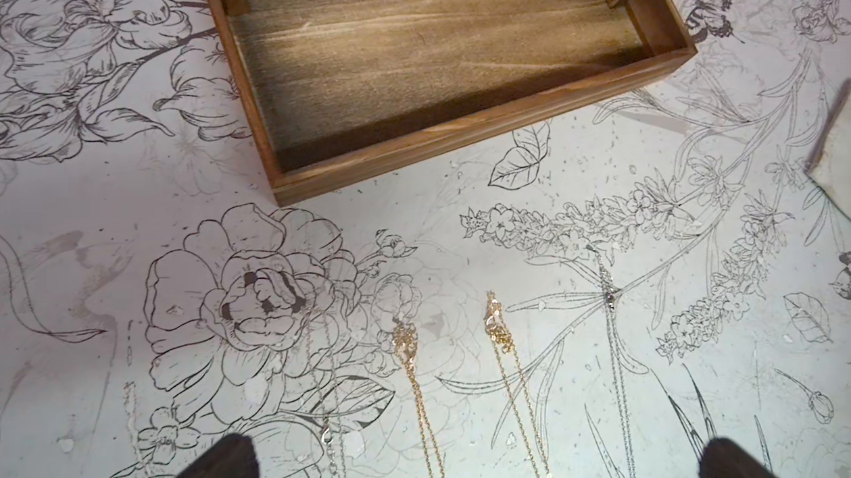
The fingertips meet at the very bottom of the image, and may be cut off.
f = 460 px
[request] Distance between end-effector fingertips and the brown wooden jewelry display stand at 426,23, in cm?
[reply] 27.9 cm
